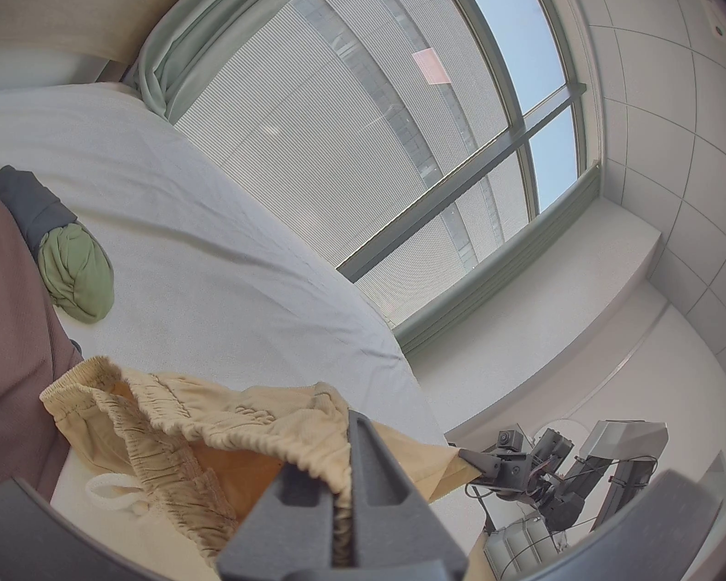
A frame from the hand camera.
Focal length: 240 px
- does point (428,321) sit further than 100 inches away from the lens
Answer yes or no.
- No.
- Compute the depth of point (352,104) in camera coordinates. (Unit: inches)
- 40.6 inches.
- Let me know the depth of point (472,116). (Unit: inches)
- 49.8 inches.
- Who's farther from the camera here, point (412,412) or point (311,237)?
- Point (311,237).
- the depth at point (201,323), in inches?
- 13.2 inches.
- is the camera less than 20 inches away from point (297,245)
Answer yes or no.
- No.
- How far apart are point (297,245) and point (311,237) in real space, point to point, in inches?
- 13.9 inches.
